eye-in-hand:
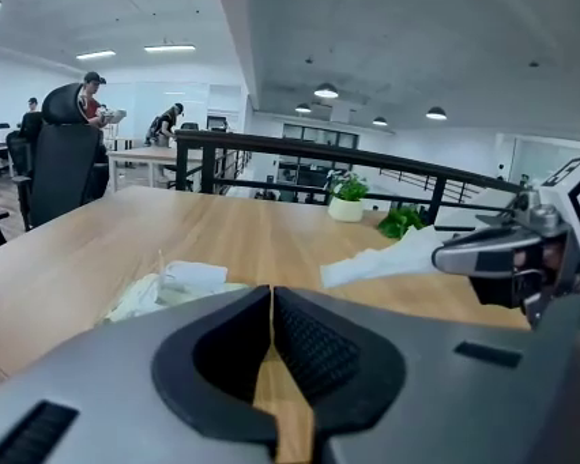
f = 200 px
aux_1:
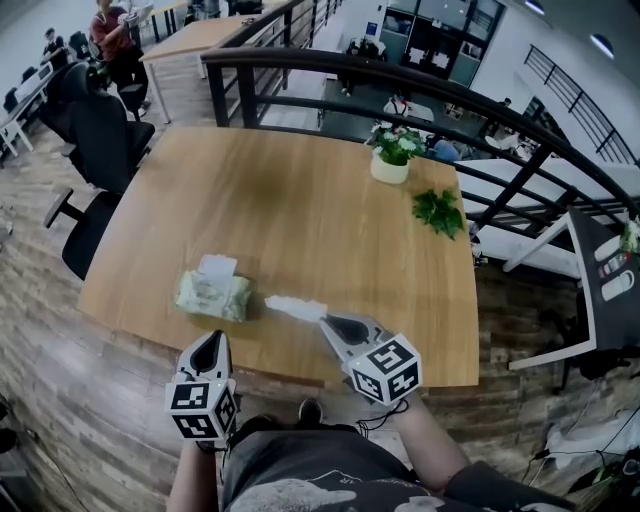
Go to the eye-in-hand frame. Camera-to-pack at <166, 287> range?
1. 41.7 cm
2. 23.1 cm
2.
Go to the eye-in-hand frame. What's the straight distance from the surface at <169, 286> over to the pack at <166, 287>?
0.4 cm.
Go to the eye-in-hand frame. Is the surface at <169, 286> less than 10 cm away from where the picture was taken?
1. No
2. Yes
1.
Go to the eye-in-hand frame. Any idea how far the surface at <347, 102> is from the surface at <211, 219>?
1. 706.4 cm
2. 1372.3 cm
1.
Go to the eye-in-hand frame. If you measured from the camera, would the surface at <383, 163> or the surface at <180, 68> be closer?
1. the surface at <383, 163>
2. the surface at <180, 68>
1.
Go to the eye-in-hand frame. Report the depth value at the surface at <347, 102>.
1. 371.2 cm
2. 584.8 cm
2.
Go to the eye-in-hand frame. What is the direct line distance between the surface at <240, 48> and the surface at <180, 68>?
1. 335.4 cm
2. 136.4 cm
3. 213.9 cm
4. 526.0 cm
1.
